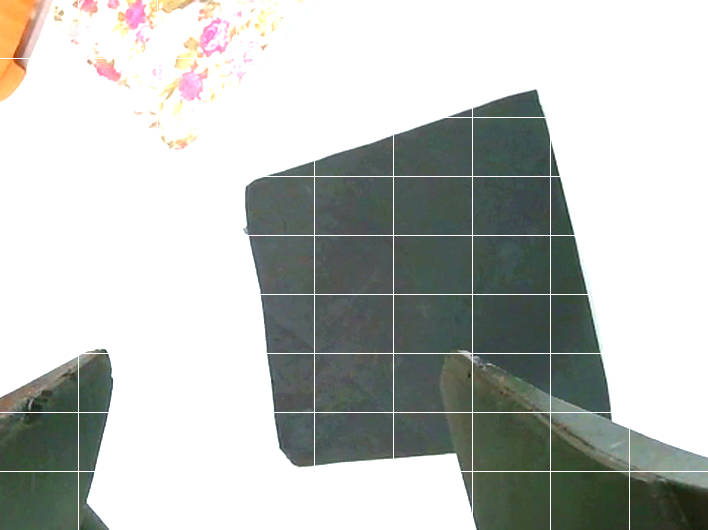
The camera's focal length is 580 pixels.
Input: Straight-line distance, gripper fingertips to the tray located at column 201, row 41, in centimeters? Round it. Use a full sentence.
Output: From the end effector fingertips to the tray located at column 201, row 41 it is 36 cm.
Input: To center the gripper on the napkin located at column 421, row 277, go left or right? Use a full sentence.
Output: To grasp the napkin located at column 421, row 277, the jaws have to slide right.
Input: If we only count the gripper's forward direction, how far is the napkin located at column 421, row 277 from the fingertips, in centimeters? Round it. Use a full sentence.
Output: Depth-wise, along the approach, the napkin located at column 421, row 277 lies in front of the fingers by 15 cm.
